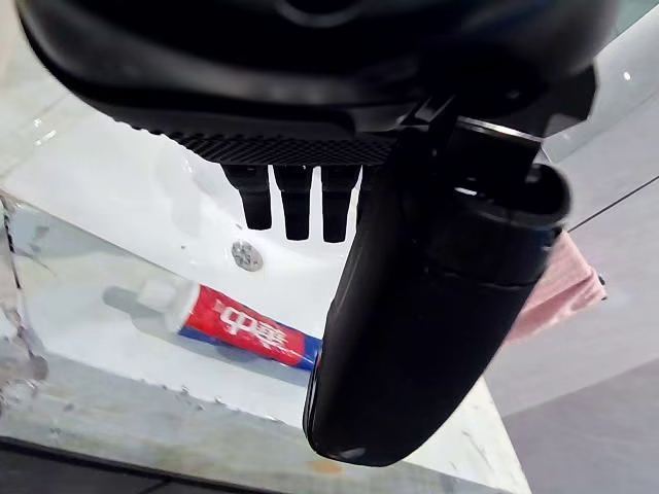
**Of the surface at 321,389 and the surface at 562,125, which one is farther from the camera?**
surface at 321,389

**Which is more close to camera, the surface at 236,309 or the surface at 32,340?**
surface at 32,340

**When you look at this photo, can you tell me which of the two, the surface at 316,379 or the surface at 302,362, is positioned farther away from the camera that took it?**
surface at 302,362

**Next, the distance between the surface at 32,340 and the surface at 562,125. Measure in m. Just the number.**
0.236

**Find the distance between the surface at 282,154 and the camera. Measure in m. Just the number.**
0.076

